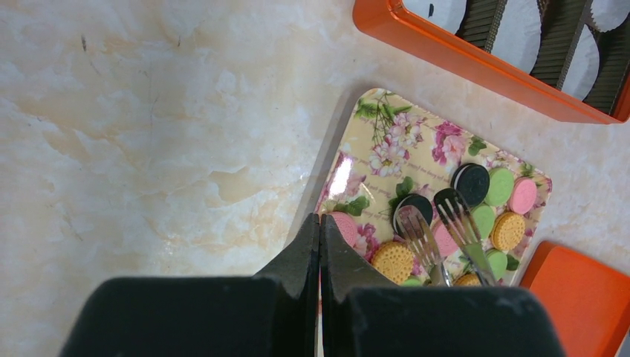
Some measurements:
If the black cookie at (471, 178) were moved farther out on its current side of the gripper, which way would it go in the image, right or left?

Right

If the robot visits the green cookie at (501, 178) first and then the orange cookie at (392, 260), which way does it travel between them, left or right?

Left

